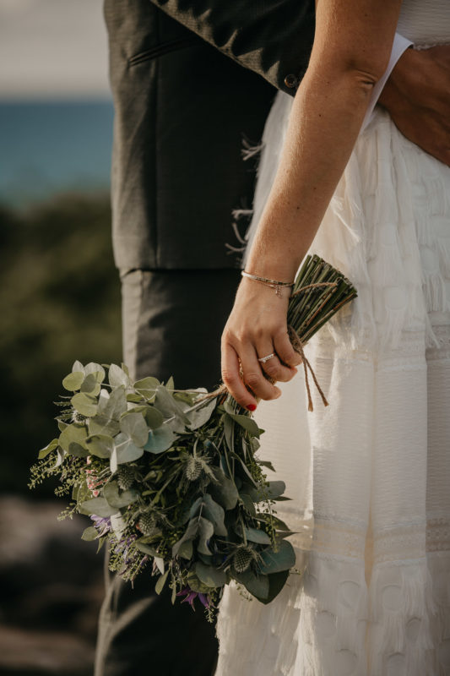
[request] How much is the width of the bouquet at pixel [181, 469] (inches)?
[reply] 12.5 in
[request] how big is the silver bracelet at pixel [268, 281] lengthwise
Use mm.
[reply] 59 mm
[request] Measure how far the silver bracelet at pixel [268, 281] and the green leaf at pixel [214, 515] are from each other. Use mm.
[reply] 262 mm
